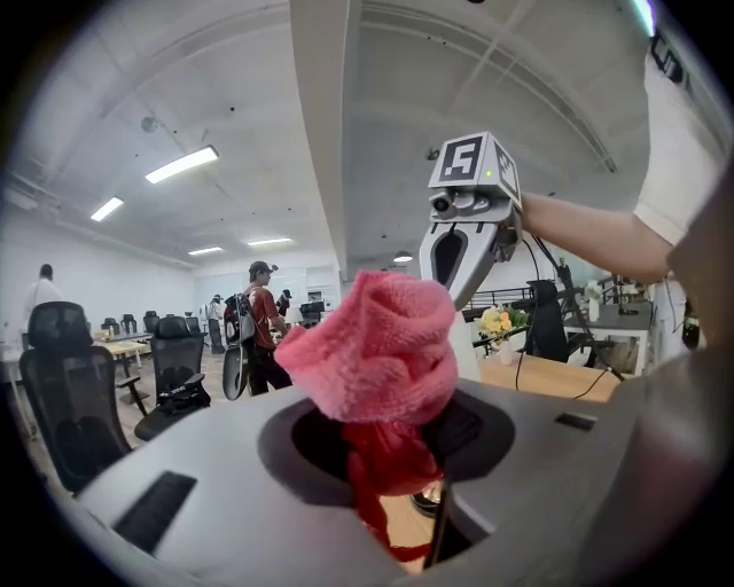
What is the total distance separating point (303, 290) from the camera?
479.9cm

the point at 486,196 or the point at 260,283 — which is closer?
the point at 486,196

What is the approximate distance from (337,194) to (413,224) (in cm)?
369.9

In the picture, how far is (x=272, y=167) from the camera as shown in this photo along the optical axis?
2.383 meters

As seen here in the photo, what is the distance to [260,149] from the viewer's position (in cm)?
191.4

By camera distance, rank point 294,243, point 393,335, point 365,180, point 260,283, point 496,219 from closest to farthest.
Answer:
1. point 393,335
2. point 496,219
3. point 260,283
4. point 365,180
5. point 294,243

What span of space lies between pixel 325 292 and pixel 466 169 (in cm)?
525.8

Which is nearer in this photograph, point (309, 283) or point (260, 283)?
point (260, 283)

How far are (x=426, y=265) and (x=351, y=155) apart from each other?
303.7cm

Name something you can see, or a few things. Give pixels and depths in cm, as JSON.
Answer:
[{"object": "cloth", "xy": [384, 341], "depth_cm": 6.3}]

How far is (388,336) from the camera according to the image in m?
0.064

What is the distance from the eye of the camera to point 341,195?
1.520 meters

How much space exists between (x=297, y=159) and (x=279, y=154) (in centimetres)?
32.7

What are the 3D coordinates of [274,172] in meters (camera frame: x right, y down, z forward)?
(-1.909, -2.103, 2.506)

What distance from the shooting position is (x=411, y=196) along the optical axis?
3588 mm

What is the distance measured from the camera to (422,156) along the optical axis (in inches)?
96.54

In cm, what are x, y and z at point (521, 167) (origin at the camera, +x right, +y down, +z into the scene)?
(281.1, -239.8, 242.8)

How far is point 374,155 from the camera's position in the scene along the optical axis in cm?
239.5
